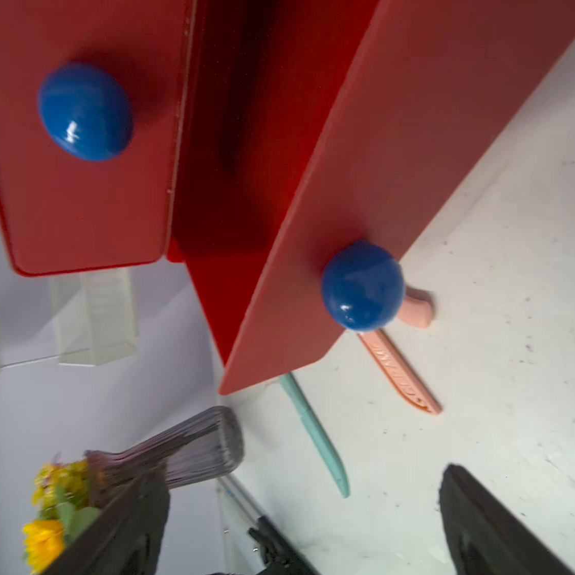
- If a sonar at the camera pinged, whose echo would come back last, the teal knife at (319,433) or the top round blue knob at (84,105)?
- The teal knife
- A mislabeled point sits on the teal knife at (319,433) although it was supposed to mark the top round blue knob at (84,105). Is the mistake an offset to the right or left?
- Right
- To push the top round blue knob at (84,105) closer to the teal knife at (319,433), which way in the camera image should the gripper shove it, left or right?
- Right
- If the image is read out row by row starting from the top, is the top round blue knob at (84,105) reached before the teal knife at (319,433)?
- Yes
- If the two were slid sideways, each keeping its distance from the camera, until they overlapped in the picture, which of the top round blue knob at (84,105) or the teal knife at (319,433) would be on top?
- The top round blue knob
- Discarding the one that sits lower in the picture, which of the teal knife at (319,433) or the top round blue knob at (84,105) is kept?
- The top round blue knob
